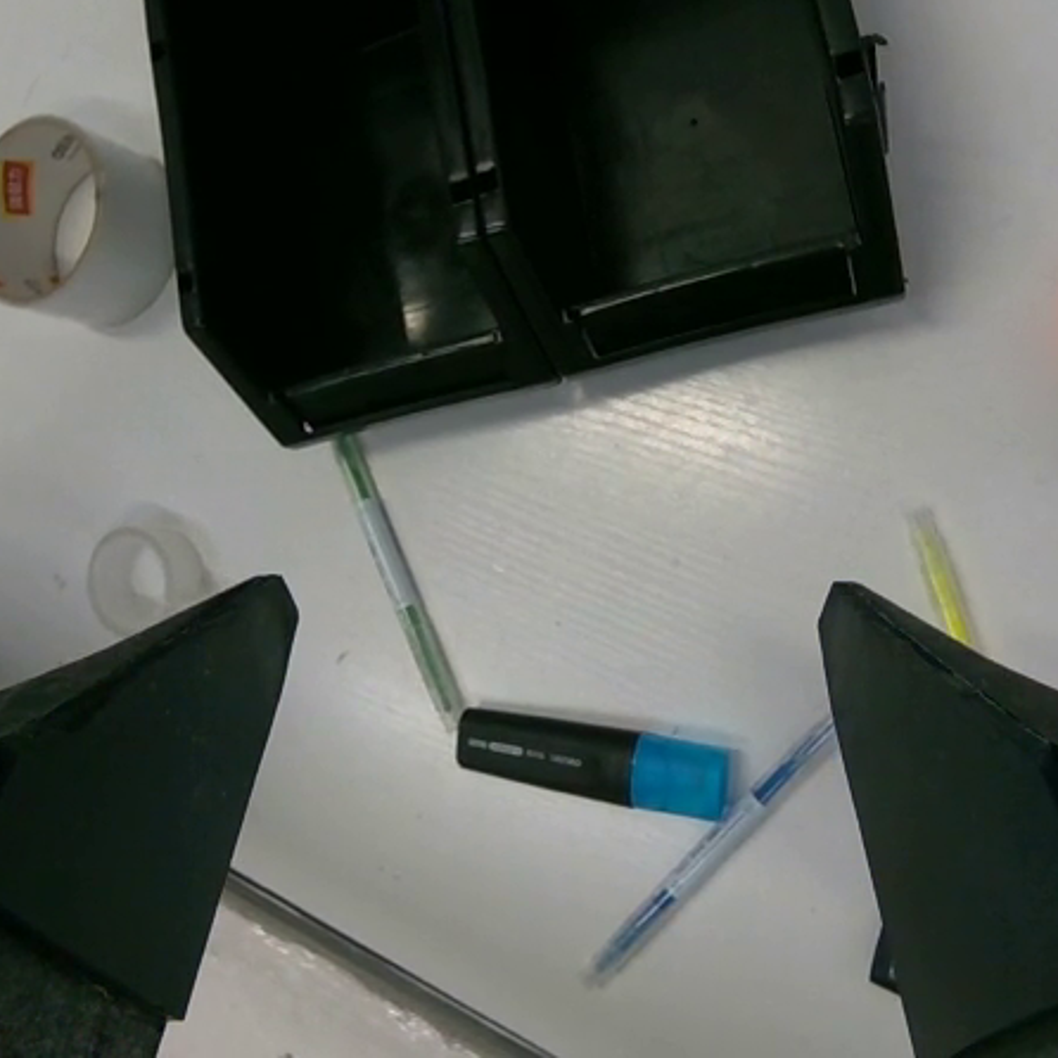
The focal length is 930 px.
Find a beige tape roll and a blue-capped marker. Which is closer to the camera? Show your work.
Beige tape roll: pixel (58, 217), depth: about 45.6 cm
Blue-capped marker: pixel (596, 765), depth: about 33.6 cm
Comparison: 33.6 < 45.6
Answer: blue-capped marker
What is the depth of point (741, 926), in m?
0.332
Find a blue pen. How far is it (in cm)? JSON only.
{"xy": [717, 845], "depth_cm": 33.1}
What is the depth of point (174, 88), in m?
0.334
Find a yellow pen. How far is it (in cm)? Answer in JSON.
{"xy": [942, 575], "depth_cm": 31.1}
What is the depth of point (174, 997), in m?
0.110
